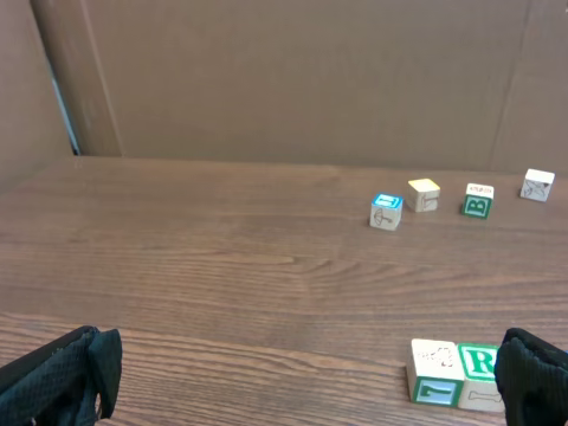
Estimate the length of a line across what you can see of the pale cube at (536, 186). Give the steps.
Physical span: about 3.7 cm
Edges: (533, 199), (541, 171)
Span in the image = sqrt((541 - 533)^2 + (199 - 171)^2) = 29 px
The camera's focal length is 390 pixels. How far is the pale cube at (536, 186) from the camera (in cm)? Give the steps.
Depth = focal length * physical span / span in the image = 390 * 3.7 / 29 = 49.8 cm
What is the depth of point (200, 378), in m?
0.283
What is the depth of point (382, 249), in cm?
41.3
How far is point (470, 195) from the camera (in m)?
0.453
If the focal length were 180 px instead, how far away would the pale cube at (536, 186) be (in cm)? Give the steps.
Depth = focal length * physical span / span in the image = 180 * 3.7 / 29 = 23.0 cm
